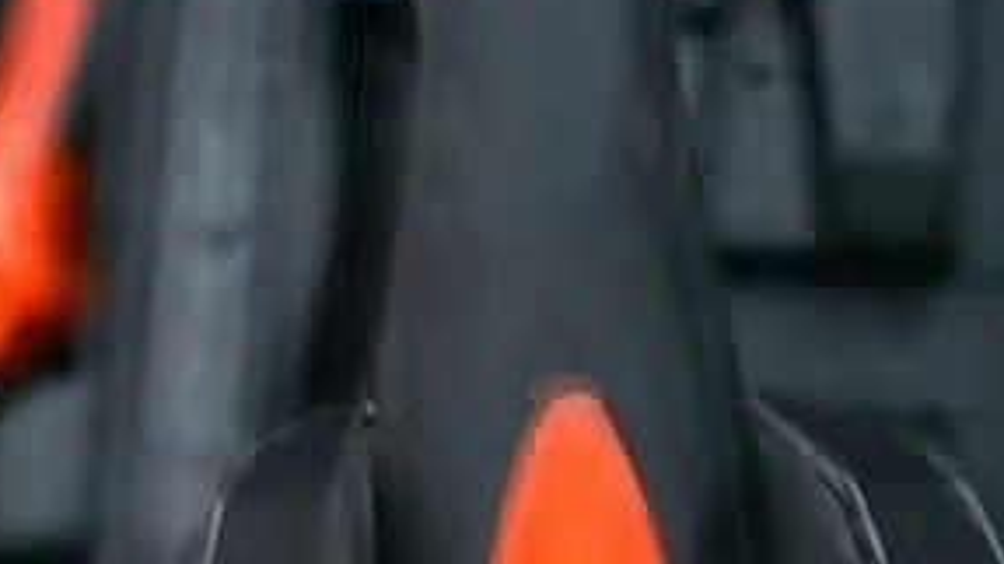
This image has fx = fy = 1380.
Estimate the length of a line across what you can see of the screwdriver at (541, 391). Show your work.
Physical span ≈ 2.2 cm
Endpoints: (374, 394), (742, 389)
Span in pixels = √((742 − 374)² + (394 − 389)²) = 368 px
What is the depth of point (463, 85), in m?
0.091
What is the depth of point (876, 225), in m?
0.170
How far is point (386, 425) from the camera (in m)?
0.084
